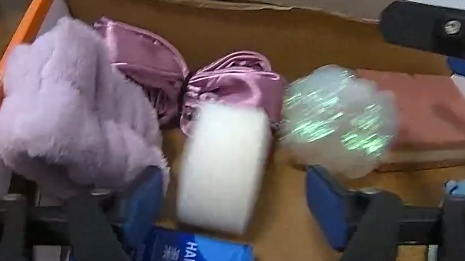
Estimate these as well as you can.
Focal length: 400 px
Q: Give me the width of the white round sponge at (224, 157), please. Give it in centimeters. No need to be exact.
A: 3 cm
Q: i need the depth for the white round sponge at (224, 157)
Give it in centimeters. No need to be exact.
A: 16 cm
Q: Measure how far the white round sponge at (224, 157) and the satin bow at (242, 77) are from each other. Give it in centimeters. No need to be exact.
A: 7 cm
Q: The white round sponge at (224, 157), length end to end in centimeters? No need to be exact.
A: 6 cm
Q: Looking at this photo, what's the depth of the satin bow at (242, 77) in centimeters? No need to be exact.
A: 22 cm
